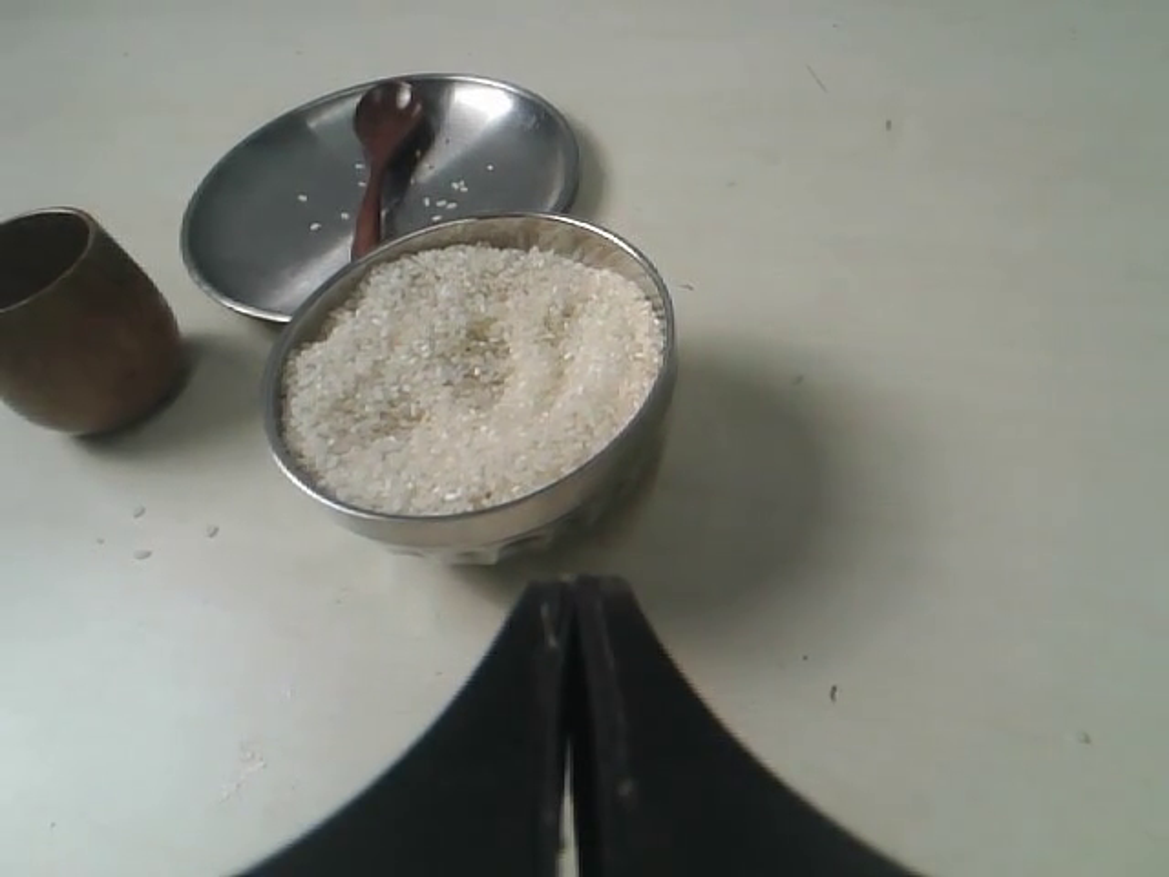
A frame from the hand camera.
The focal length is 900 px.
the rice width estimate ... 12.4 centimetres.
farther target (the bowl @ column 521, row 525, the spoon) ... The spoon.
camera range to the rice ... 31.4 centimetres.
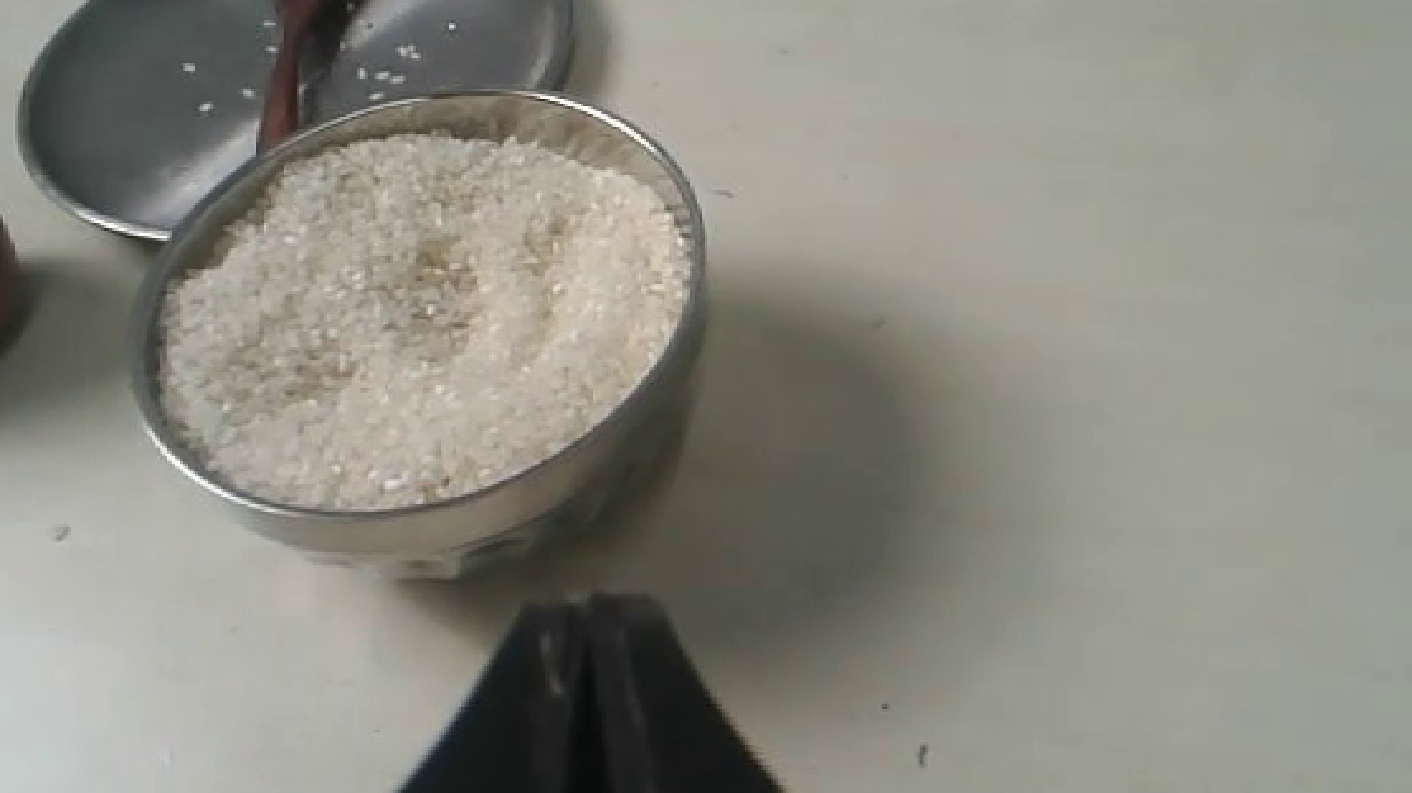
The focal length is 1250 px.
farther target (the bowl, the rice) ... The rice.
